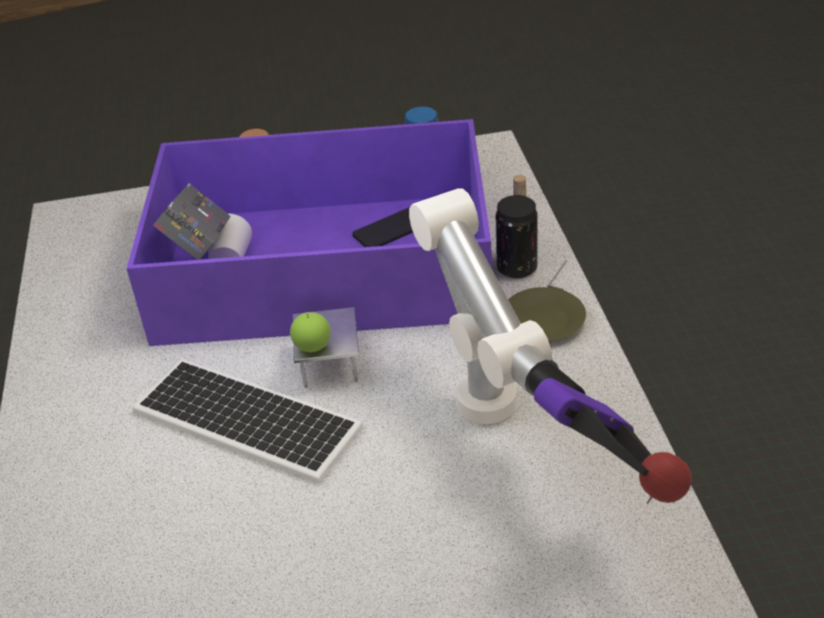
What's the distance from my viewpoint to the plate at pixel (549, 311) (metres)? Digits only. 1.91
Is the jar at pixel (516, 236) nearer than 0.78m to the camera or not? No.
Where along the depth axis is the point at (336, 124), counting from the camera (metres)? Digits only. 3.94
